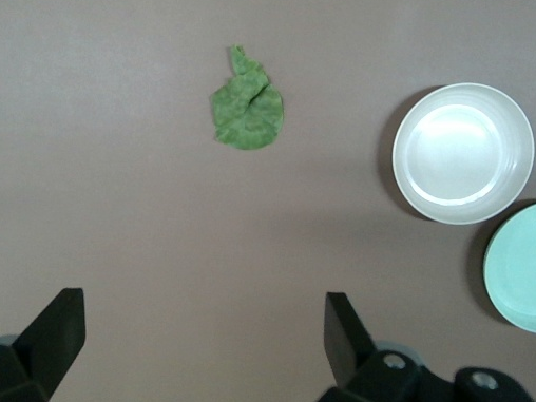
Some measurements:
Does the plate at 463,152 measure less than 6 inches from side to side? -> Nope.
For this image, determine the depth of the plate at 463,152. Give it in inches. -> 22.9
